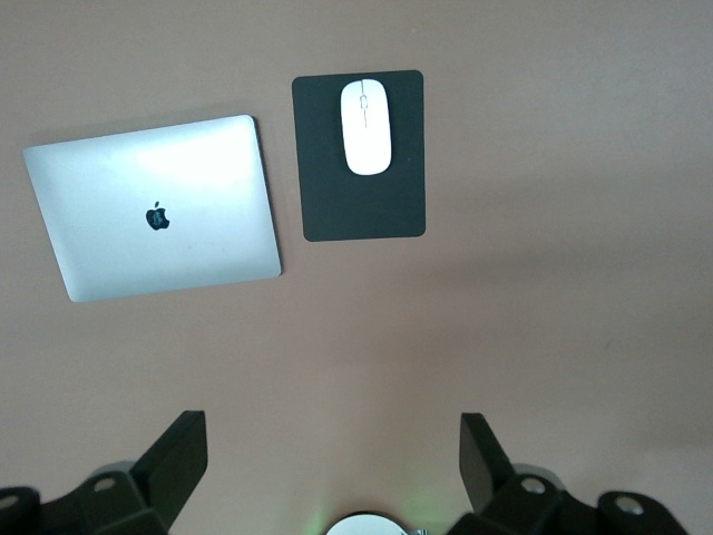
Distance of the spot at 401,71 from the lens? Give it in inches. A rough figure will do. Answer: 21 inches
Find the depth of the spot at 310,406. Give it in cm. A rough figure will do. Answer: 65 centimeters
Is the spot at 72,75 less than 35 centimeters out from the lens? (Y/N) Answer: N
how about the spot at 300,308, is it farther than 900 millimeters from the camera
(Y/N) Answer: N
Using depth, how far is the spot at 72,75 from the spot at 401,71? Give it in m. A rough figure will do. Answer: 0.41 meters
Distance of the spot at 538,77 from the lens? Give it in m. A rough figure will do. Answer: 0.53 meters
